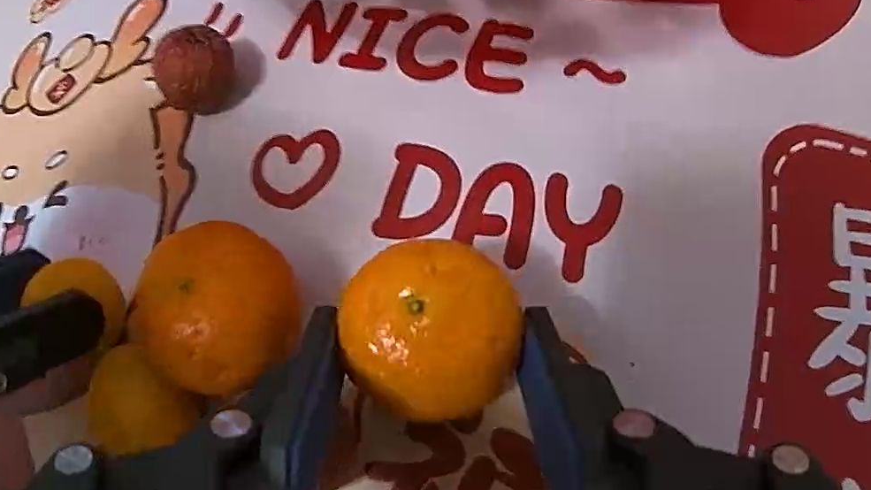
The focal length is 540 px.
Prompt: Jaw opening for the mandarin (inches)? Just the number.
Response: 1.5

Prompt: What's the distance from my viewpoint to the mandarin (inches)? Just the number.
Response: 4.0

